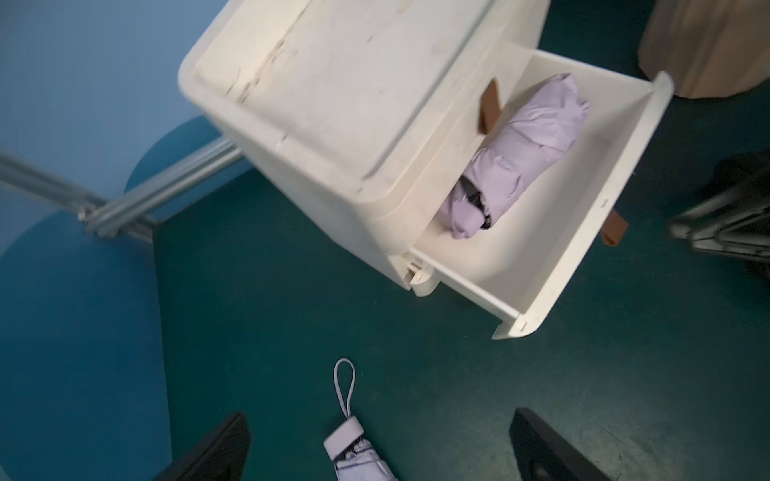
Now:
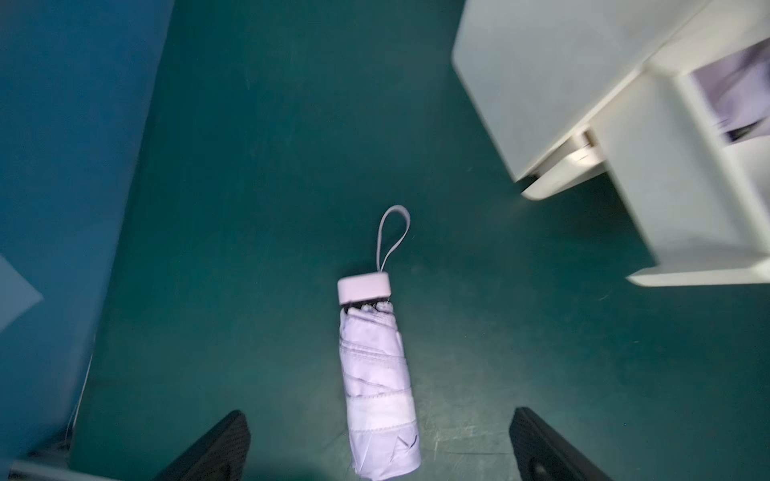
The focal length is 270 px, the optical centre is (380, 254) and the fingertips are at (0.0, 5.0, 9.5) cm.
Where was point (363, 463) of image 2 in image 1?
out of view
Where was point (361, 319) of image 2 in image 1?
[348, 467]
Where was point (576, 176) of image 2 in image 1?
[430, 284]
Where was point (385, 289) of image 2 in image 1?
[357, 430]
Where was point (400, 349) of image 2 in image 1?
[386, 474]
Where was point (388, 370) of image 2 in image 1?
out of view
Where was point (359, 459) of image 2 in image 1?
out of view
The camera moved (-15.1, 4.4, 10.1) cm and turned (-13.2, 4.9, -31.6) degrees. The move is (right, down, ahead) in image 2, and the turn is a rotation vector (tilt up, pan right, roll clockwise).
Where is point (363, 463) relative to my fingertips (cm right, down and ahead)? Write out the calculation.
Match in image 1: out of view, so can't triangulate
Depth ≈ 24.3 cm
Right of the camera ≈ -1.5 cm
Down from the camera ≈ 17.6 cm
From the fingertips = (right, down, depth) - fingertips = (-1.5, 17.6, 24.3) - (0.0, 5.0, 9.5) = (-1.5, 12.6, 14.8) cm
If I closed now, would that point be between the fingertips? no
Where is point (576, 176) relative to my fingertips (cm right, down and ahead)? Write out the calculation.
Match in image 1: (430, 284)
Lens distortion: small
Corrected for the turn = (430, 284) rotated by (13.2, -4.9, 31.6) degrees = (401, 240)
Parallax in x = 401 - 576 = -175 px
Pixels from centre = 401 - 380 = 21 px
Depth = (focal length × move right - pixels from centre × move ahead) / parallax = (270 × (-15.1) - 21 × 10.1) / (-175) = (-4077 - 212.1) / (-175) = -4289.1 / (-175) = 24.5 cm
Right of the camera ≈ 17.9 cm
Down from the camera ≈ -6.7 cm
From the fingertips = (right, down, depth) - fingertips = (17.9, -6.7, 24.5) - (0.0, 5.0, 9.5) = (17.9, -11.7, 15.0) cm
If I closed now, would that point be between the fingertips? no
